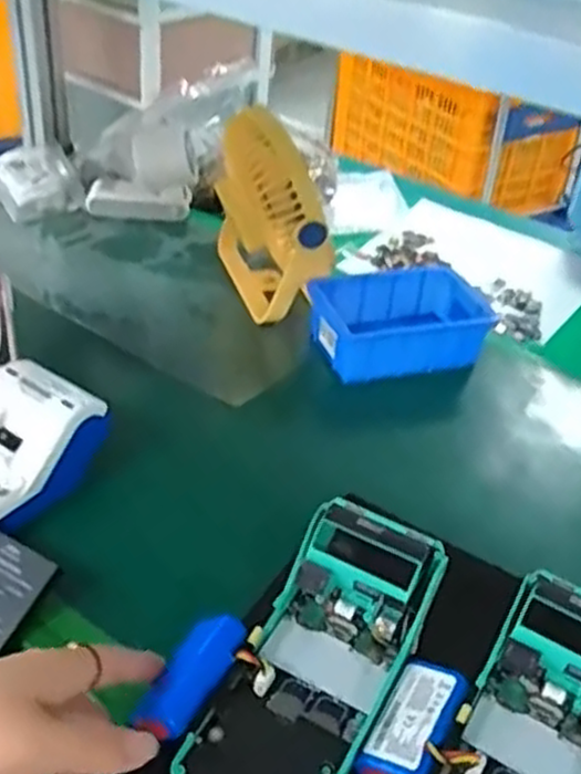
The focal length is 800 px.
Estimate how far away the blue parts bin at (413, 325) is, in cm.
71.2
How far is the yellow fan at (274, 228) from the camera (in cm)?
73.6
